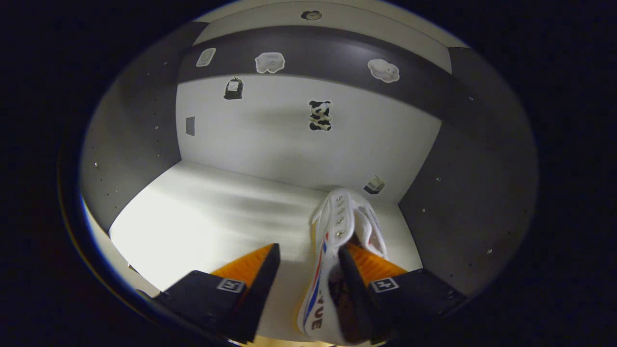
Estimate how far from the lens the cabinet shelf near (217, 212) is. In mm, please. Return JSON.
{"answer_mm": 183}
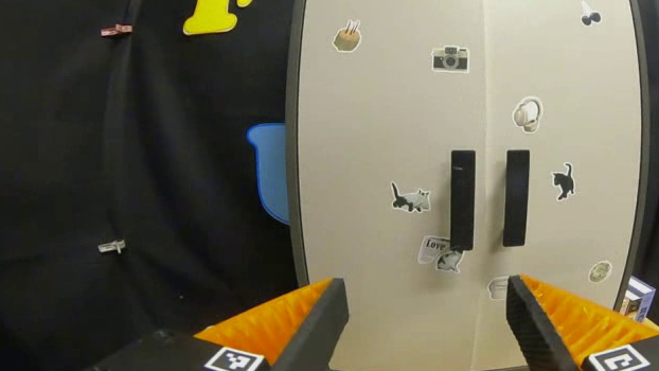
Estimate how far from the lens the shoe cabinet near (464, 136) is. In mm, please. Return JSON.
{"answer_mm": 408}
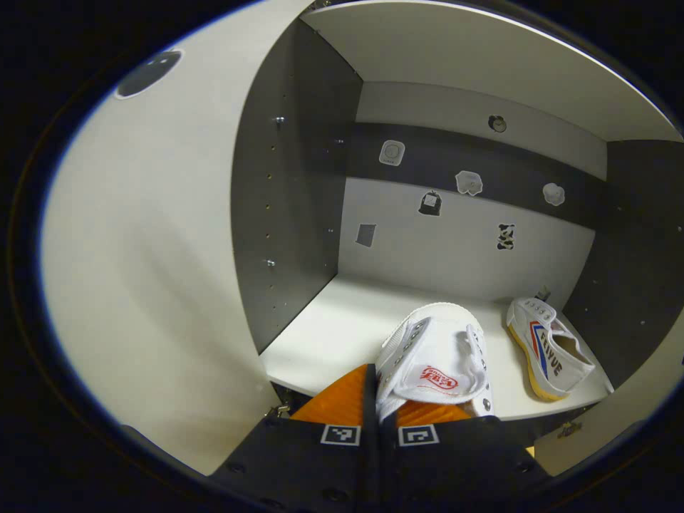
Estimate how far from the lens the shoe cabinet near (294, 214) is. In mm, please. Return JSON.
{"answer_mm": 246}
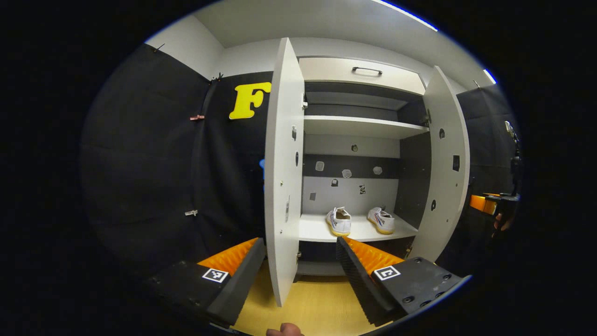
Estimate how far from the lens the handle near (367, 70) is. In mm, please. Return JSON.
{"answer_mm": 397}
